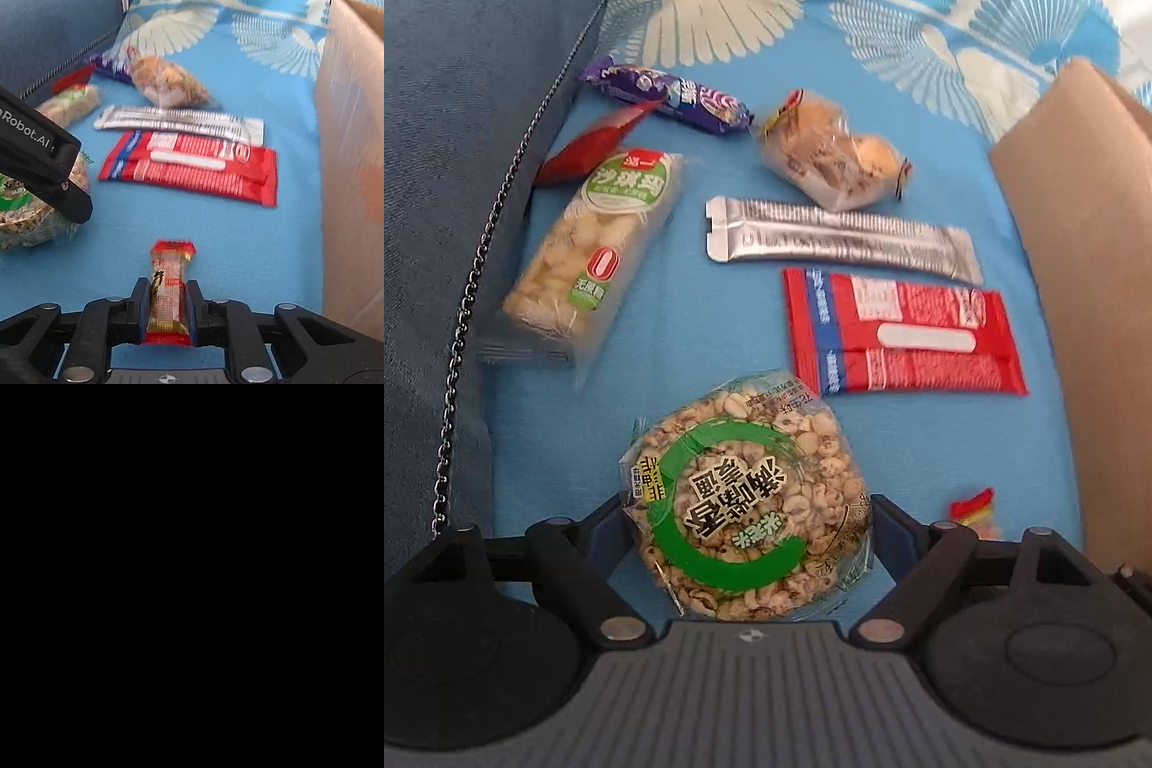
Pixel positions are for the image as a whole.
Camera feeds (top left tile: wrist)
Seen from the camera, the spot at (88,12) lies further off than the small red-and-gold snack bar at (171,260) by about 21.7 cm.
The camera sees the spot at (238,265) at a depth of 18.9 cm.
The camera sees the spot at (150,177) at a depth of 23.2 cm.
